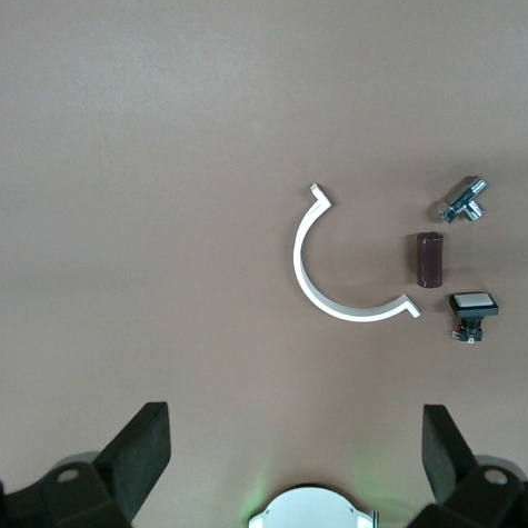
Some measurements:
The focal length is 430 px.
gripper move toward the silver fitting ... Right 16.6 centimetres; up 10.8 centimetres; forward 32.6 centimetres.
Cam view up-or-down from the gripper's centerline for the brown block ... Up.
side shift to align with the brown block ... Right 13.4 centimetres.
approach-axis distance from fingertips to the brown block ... 34.0 centimetres.
